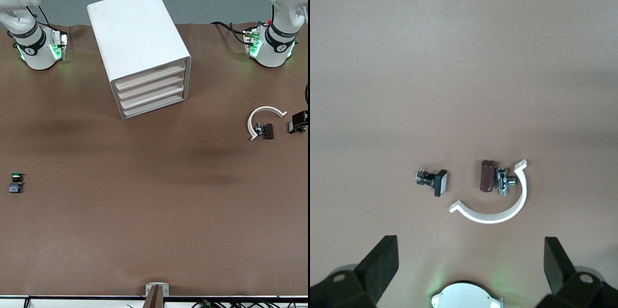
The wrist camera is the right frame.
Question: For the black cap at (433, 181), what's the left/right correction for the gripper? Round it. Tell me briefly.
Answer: About 10 centimeters left.

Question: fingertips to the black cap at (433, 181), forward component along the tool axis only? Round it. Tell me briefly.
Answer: Roughly 35 centimeters ahead of the tips.

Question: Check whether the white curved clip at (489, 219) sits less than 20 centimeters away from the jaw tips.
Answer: no

